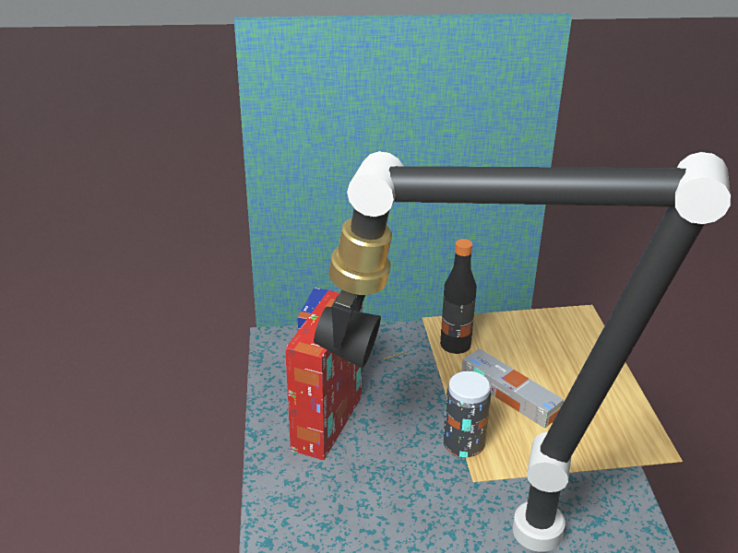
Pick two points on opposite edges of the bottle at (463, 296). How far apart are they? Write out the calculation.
Physical size ≈ 5.8 cm
Opposite edges: (444, 295), (475, 297)
Size in pixels = √((475 - 444)² + (297 - 295)²) = 31 px
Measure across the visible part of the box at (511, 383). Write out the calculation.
Physical size ≈ 5.8 cm
Opposite edges: (502, 400), (518, 372)
Size in pixels = √((518 - 502)² + (400 - 372)²) = 32 px
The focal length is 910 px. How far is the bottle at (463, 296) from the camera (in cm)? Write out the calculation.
Distance = focal length × physical size / size in pixels = 910 × 5.8 / 31 = 170.3 cm
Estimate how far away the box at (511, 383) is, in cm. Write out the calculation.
Distance = focal length × physical size / size in pixels = 910 × 5.8 / 32 = 164.9 cm
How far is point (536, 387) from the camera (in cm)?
160.6
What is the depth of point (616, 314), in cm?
112.5
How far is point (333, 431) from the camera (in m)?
1.523
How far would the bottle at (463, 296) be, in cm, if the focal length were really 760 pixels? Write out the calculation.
Distance = focal length × physical size / size in pixels = 760 × 5.8 / 31 = 142.2 cm
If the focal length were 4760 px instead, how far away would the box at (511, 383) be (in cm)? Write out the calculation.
Distance = focal length × physical size / size in pixels = 4760 × 5.8 / 32 = 862.8 cm
